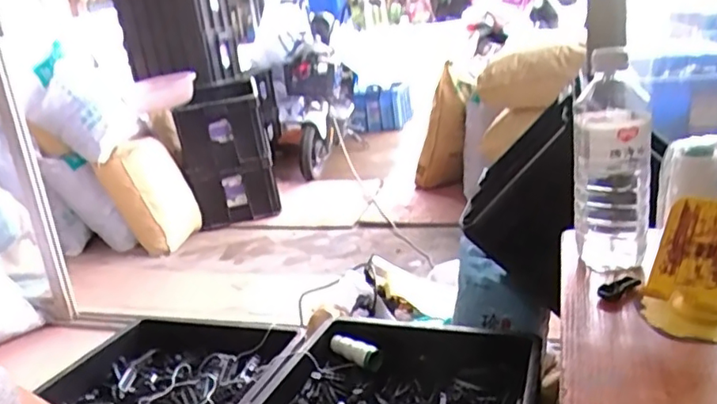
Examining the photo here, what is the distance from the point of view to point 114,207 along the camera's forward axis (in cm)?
267.6

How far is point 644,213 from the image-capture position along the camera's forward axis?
58.7 cm

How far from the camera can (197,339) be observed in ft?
4.020

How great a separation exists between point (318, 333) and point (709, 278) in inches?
31.22

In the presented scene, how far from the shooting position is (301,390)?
1.017m

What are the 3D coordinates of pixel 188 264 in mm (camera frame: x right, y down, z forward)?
(-701, 260, 2447)

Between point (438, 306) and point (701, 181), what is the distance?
2.859ft

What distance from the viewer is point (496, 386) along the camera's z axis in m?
1.000

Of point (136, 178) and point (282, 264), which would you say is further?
point (136, 178)

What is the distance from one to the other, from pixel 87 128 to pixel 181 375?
184.4 centimetres

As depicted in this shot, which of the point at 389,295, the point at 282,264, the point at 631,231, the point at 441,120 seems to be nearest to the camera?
the point at 631,231

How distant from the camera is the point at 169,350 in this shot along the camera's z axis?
1.210m

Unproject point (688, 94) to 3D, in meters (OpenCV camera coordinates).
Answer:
(1.117, -0.363, 2.008)

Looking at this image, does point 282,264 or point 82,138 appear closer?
point 282,264

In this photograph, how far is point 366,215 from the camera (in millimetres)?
2824

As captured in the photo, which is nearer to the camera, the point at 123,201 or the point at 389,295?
the point at 389,295

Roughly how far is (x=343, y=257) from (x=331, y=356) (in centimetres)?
133.6

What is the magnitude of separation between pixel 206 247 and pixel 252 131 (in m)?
0.592

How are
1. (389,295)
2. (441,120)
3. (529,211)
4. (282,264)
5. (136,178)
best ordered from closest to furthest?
(529,211) → (389,295) → (282,264) → (136,178) → (441,120)

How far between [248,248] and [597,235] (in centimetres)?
209.7

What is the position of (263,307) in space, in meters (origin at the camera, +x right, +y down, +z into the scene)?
(-0.331, 0.367, 2.060)

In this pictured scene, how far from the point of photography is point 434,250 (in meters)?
2.227

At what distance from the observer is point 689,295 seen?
472mm
